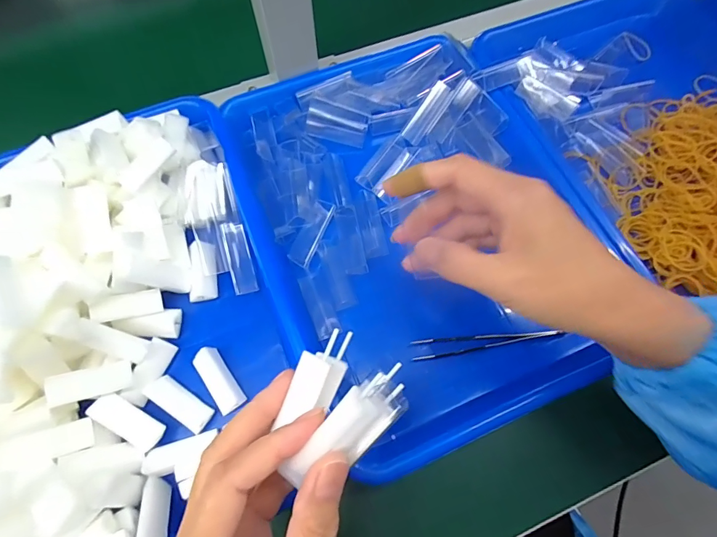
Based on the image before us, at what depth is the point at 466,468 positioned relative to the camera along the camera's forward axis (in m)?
0.336

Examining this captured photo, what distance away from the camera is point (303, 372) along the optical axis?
20.7 centimetres

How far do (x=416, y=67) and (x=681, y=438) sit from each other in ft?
1.112

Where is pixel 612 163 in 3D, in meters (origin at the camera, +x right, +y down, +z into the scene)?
(0.222, -0.092, 0.346)

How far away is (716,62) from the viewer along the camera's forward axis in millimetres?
399

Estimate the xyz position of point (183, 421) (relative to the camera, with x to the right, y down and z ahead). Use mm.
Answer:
(-115, 101, 261)

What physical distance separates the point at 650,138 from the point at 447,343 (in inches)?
10.65

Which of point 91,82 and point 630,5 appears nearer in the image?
point 630,5

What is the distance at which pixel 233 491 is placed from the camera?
0.164m

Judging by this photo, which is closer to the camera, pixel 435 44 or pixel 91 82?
pixel 435 44

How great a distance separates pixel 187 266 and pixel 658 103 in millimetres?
455

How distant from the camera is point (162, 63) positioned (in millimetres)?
1155

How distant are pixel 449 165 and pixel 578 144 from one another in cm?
19.8

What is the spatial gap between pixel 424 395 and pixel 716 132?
348mm

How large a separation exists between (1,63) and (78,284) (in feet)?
3.212

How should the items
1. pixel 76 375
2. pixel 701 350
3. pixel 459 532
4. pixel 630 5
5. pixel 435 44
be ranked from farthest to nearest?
pixel 630 5, pixel 435 44, pixel 459 532, pixel 76 375, pixel 701 350

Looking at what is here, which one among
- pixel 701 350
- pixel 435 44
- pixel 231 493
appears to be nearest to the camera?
pixel 231 493

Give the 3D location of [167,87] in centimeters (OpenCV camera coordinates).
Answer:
(-59.3, -56.4, 123.3)

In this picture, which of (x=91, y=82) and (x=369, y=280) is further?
(x=91, y=82)

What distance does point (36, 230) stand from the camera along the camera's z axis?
0.268m

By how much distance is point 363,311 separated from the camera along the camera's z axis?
300 mm

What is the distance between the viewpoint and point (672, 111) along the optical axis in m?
0.376

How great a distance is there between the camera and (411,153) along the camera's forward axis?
0.352 m
